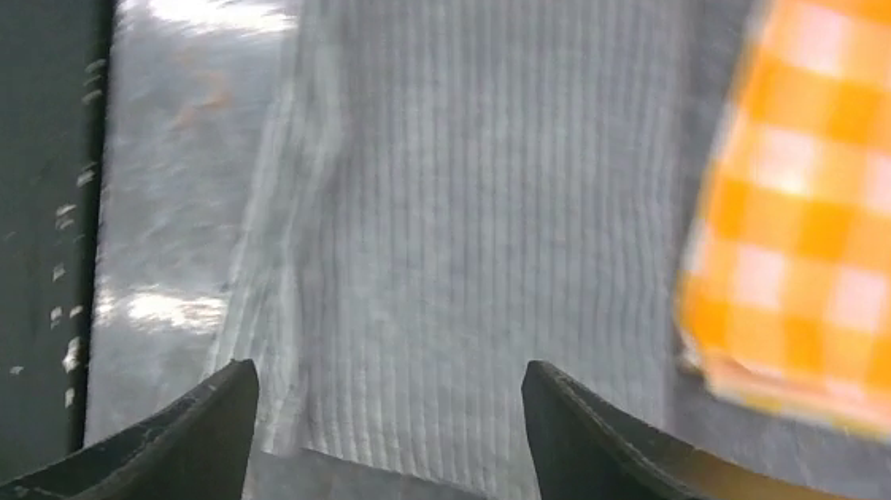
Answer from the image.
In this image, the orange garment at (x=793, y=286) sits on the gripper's right.
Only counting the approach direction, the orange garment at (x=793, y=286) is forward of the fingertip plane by 9.4 centimetres.
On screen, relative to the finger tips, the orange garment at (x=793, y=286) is higher.
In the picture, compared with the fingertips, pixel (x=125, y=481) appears lower.
